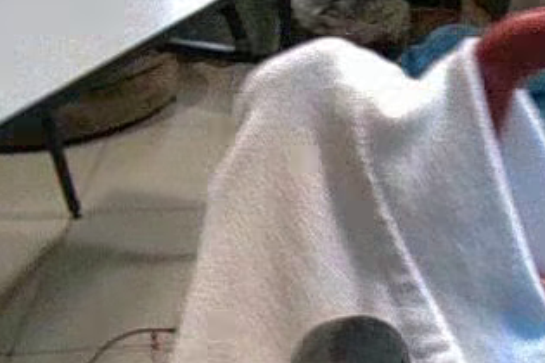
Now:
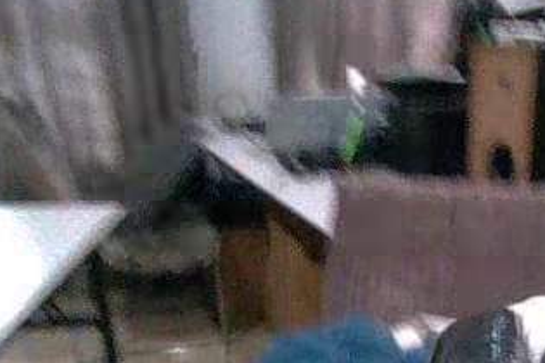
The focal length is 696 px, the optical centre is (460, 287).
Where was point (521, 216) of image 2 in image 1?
out of view
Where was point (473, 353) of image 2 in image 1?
on the gripper
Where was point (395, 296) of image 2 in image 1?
out of view
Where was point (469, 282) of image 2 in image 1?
out of view
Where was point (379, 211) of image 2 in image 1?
out of view
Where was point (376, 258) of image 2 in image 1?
out of view
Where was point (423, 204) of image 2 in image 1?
out of view
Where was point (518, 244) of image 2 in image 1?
out of view
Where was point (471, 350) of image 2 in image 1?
on the gripper
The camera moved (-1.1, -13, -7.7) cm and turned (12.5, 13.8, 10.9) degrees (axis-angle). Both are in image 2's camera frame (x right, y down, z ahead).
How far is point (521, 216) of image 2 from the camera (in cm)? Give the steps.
Match in image 1: out of view, so can't triangulate
Depth by eye ~ 95.6 cm
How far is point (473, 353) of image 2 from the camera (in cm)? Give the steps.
Match in image 1: it moves with the camera, so can't triangulate
Depth by eye ~ 8.1 cm
